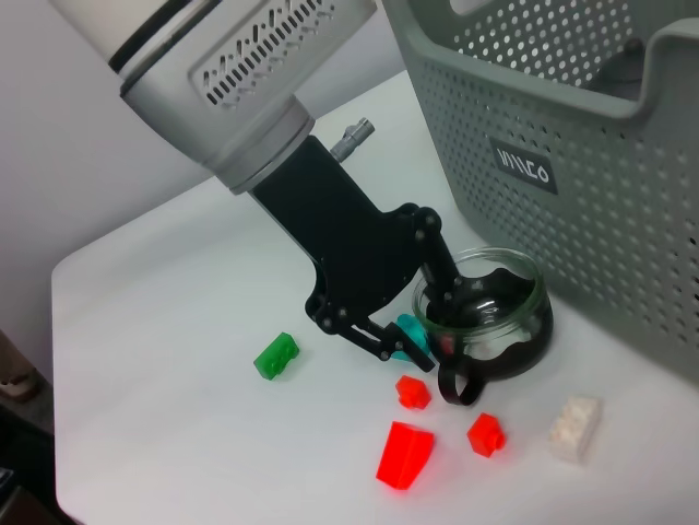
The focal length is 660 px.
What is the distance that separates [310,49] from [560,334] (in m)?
0.225

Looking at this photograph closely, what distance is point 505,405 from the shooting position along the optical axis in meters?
0.369

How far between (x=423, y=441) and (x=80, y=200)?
557mm

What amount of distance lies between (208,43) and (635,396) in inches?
10.47

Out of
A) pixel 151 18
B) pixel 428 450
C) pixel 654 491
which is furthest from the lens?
pixel 428 450

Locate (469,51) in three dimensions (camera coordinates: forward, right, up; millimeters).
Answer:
(500, 85, 160)

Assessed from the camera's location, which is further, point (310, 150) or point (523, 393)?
point (523, 393)

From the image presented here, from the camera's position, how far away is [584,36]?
528 millimetres

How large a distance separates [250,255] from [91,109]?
0.275m

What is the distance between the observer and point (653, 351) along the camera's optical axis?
34.3cm

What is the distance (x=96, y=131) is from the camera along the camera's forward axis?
0.734 metres

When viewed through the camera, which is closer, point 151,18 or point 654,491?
point 151,18

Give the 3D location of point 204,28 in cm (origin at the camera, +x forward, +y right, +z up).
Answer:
(25.9, -5.9, 9.2)

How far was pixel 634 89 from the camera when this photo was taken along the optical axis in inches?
18.87

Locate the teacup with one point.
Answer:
[497,317]

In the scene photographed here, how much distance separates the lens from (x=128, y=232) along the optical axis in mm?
745

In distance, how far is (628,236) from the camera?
0.993 ft

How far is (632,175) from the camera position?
0.904 ft
